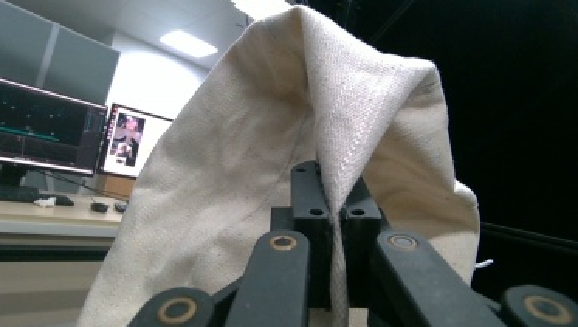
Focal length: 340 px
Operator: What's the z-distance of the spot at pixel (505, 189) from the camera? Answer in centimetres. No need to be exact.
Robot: About 107 cm.
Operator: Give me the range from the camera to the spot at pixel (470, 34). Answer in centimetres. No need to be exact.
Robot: I'd estimate 121 cm.
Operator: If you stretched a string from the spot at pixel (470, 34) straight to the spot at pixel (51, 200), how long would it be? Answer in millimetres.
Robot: Approximately 1756 mm.
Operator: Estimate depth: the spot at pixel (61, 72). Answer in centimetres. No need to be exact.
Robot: That's 190 cm.
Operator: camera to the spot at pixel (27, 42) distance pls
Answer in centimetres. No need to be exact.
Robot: Its depth is about 179 cm.
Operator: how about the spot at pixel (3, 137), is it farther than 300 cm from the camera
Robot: no
